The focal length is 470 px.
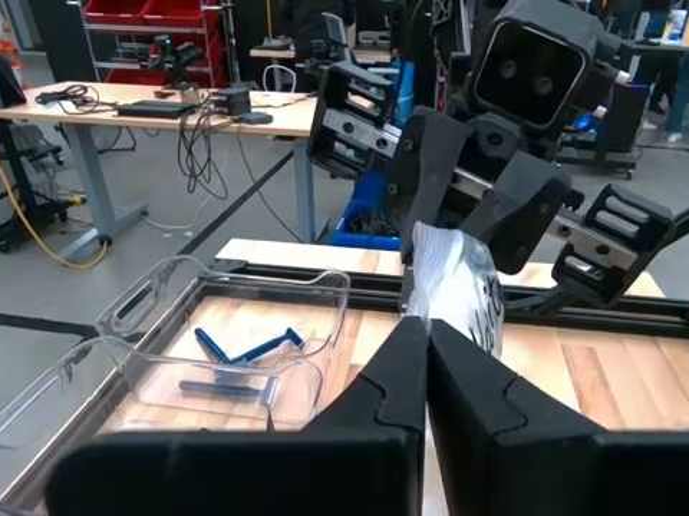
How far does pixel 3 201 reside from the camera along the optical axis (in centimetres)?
256.3

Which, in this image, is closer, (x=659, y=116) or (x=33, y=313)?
(x=33, y=313)

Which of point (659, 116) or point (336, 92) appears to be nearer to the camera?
point (336, 92)

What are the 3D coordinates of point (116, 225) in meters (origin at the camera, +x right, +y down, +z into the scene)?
(-1.312, -0.188, 2.800)

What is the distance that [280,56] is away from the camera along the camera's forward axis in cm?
371.6

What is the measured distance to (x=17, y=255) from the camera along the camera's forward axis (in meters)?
2.58

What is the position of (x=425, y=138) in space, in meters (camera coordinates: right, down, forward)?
(0.037, -0.055, 0.211)

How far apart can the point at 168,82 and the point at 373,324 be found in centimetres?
228.9

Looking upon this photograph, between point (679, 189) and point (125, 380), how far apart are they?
3.90 metres

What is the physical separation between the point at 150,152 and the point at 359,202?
7.773ft

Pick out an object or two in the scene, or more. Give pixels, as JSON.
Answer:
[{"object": "white plastic packet", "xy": [454, 288]}]

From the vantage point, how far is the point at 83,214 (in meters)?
3.01

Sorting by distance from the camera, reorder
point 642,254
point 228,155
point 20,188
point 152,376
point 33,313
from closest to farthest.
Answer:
1. point 642,254
2. point 152,376
3. point 33,313
4. point 20,188
5. point 228,155

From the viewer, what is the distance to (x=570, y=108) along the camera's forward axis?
0.21m

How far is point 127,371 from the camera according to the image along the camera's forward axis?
56.6 cm

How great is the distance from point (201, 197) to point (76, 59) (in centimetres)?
268.7

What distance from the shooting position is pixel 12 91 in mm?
2183

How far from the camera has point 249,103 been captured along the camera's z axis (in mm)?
2099
